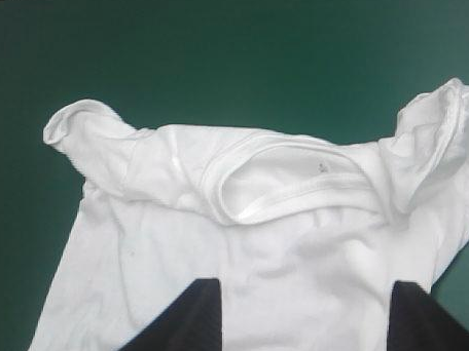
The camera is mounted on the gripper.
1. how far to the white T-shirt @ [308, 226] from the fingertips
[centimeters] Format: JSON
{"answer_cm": 28.4}
